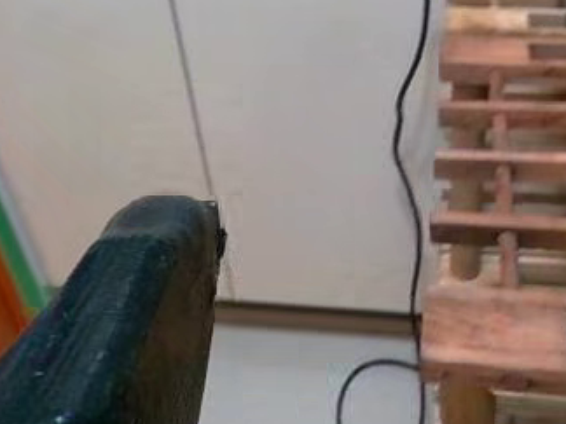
The spot at [35, 149] appears at a camera distance of 92.0 cm.
The spot at [521, 138] sits 35.4 cm from the camera.
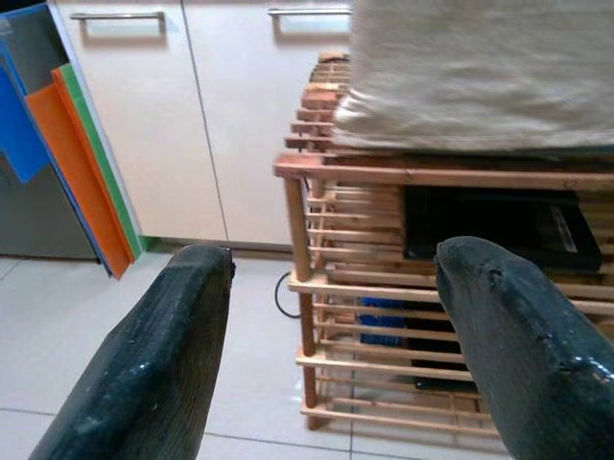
The spot at [99, 126] appears at a camera distance of 98.5 cm.
The spot at [33, 140] sits 91.3 cm from the camera.
